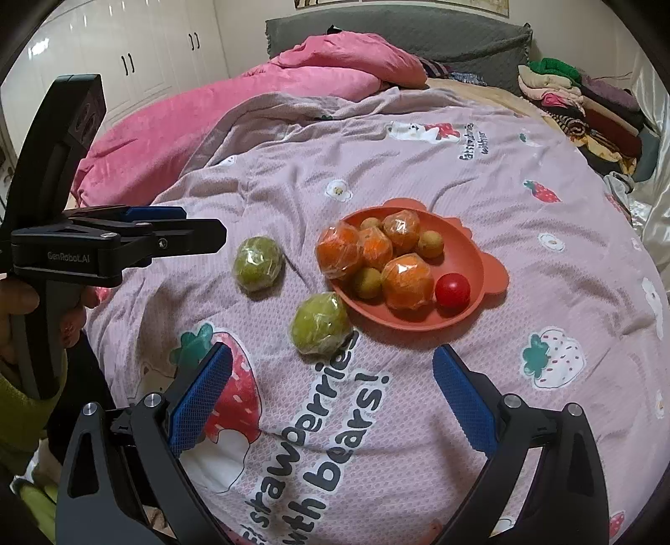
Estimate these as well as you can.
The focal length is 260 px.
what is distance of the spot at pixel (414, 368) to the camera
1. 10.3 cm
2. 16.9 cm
2
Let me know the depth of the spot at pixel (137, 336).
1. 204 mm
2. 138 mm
1
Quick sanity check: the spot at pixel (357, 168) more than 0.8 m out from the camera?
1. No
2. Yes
1
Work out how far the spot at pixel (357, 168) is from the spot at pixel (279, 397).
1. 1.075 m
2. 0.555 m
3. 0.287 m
3
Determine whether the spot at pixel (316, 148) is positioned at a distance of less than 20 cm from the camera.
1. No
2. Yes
1
